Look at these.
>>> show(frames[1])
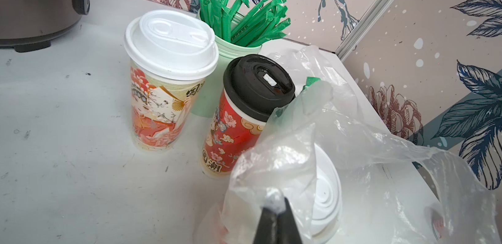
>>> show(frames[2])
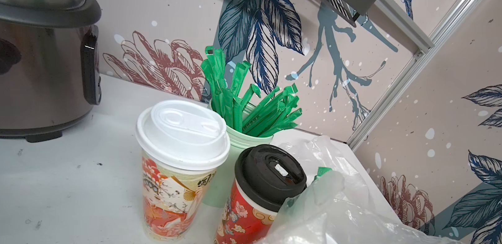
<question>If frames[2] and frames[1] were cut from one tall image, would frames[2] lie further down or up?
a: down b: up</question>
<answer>b</answer>
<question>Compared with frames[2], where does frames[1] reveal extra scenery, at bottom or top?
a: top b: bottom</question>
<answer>b</answer>
